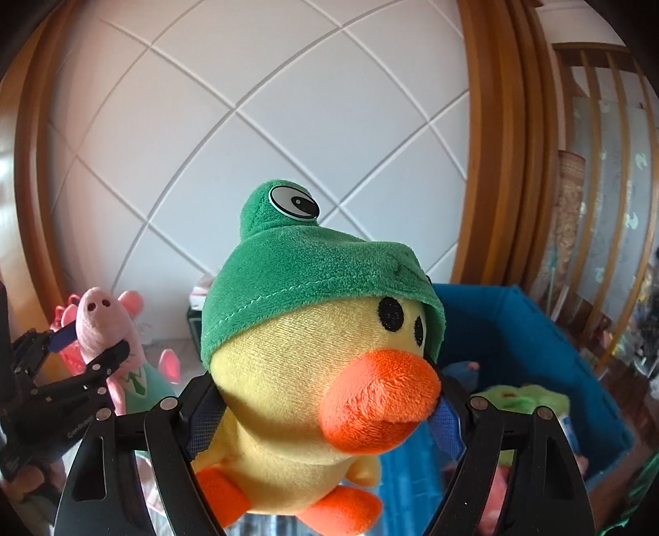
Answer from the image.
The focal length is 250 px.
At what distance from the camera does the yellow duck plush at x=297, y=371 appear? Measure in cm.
7.9
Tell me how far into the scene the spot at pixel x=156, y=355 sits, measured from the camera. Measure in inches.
28.3
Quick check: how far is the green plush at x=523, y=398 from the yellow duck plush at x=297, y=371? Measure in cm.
46.8
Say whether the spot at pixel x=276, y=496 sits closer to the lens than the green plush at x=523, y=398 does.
yes
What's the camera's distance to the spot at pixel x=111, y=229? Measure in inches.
23.6
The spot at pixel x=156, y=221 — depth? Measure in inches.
25.0
